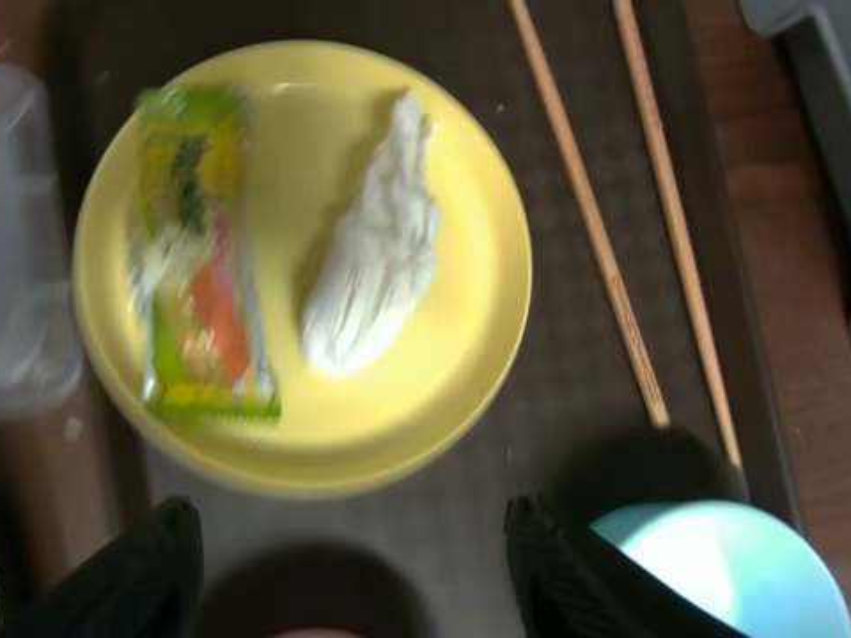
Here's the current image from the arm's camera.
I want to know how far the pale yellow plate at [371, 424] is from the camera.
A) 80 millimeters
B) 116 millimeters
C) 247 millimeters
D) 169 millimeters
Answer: C
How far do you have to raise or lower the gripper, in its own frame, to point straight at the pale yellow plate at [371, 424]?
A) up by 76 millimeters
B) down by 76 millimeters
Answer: B
